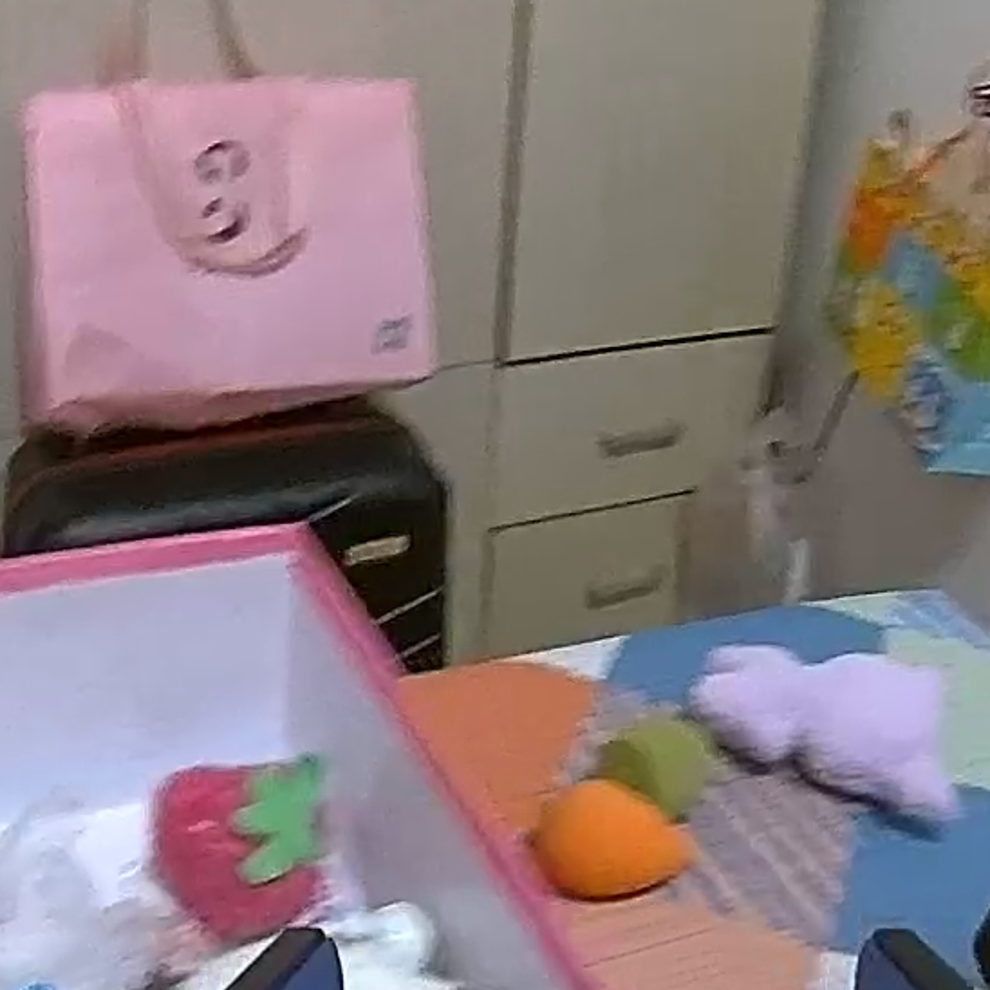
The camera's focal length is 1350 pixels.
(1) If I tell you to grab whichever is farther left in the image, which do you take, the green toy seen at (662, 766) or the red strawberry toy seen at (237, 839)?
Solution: the red strawberry toy
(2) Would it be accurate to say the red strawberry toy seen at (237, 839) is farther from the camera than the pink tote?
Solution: no
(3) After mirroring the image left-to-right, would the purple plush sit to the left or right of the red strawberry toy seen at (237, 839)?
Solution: left
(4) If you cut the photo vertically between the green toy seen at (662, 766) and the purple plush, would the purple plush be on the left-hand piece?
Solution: no
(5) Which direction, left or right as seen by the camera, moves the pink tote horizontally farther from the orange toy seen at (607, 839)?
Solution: left
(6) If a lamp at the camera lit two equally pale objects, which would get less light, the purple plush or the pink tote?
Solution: the pink tote
